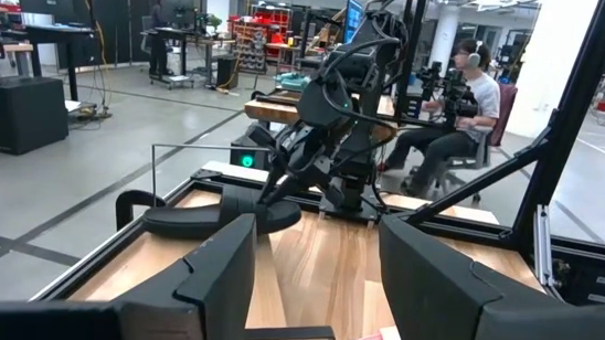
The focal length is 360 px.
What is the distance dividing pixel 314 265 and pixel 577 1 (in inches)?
202.75

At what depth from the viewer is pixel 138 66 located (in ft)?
18.692

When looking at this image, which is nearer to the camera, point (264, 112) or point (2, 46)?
point (264, 112)

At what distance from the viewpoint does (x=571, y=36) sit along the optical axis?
13.842 ft

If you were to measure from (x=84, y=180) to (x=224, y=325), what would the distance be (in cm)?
308.2

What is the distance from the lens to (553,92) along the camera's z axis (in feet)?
14.369

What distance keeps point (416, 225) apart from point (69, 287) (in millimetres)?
656

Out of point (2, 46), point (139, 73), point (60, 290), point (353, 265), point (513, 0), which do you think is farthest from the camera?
point (139, 73)

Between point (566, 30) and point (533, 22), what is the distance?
47.9 centimetres

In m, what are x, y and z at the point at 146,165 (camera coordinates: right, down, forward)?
(-1.360, -0.043, 3.060)

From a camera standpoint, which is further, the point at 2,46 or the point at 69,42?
the point at 69,42

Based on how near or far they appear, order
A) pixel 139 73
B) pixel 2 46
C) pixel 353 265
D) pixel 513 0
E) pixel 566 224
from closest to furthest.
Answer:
1. pixel 353 265
2. pixel 566 224
3. pixel 2 46
4. pixel 513 0
5. pixel 139 73

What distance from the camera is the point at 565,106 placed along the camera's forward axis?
0.655m

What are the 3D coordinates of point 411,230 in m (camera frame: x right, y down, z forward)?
(0.028, 0.016, 0.094)

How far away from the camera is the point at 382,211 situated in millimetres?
814

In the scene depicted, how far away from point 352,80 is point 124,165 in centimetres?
297.5

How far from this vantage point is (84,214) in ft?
7.352

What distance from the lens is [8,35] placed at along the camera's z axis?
10.533ft

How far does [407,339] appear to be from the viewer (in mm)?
85

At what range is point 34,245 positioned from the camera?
6.255ft

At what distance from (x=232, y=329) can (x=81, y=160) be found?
3.485 metres

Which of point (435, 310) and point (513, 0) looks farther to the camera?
point (513, 0)

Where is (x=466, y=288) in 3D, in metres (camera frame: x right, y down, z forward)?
(0.029, 0.021, 0.064)
